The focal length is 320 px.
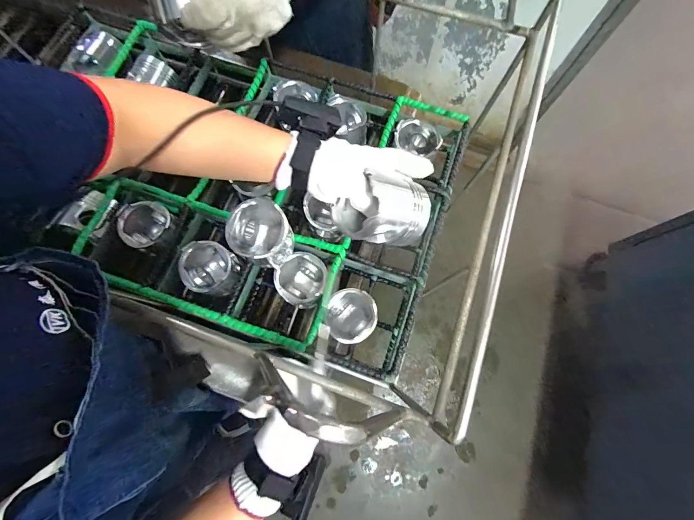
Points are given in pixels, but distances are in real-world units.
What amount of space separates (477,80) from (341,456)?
137.9cm

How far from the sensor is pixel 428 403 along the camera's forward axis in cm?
118.0

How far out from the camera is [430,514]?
42.93 inches

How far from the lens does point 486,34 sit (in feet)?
3.165

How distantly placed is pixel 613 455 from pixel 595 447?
1.86 inches

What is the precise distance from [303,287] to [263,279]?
0.082m

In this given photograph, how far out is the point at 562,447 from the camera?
3.493 feet

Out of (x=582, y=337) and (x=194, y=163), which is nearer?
(x=194, y=163)

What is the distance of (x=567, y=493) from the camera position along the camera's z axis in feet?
3.225

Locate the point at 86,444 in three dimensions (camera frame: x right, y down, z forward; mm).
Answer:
(-253, 179, 310)

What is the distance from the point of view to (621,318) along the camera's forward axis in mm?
1130

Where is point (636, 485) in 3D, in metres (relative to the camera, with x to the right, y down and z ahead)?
(0.793, 0.620, 0.878)

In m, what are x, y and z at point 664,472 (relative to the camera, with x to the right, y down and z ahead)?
(0.854, 0.573, 0.861)

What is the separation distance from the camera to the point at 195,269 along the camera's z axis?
52.0cm

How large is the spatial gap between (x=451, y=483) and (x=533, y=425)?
363mm

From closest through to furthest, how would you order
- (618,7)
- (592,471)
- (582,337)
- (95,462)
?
(95,462) → (618,7) → (592,471) → (582,337)

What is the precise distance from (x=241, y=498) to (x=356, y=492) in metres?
0.956

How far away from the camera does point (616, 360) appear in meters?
1.092

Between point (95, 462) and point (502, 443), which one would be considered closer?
point (95, 462)

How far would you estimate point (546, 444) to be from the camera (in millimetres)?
1101

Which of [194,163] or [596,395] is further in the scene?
[596,395]

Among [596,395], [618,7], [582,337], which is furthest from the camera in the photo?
[582,337]

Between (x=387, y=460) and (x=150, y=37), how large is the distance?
134.9 cm
